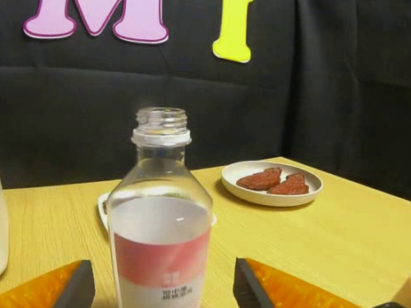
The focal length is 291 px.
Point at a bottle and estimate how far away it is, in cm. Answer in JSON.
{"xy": [160, 232], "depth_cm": 13.8}
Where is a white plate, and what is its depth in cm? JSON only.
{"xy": [272, 193], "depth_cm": 48.3}
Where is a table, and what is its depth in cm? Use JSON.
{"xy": [359, 240], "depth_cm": 34.3}
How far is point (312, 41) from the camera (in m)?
0.980
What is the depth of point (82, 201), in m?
0.447
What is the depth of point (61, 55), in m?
0.529
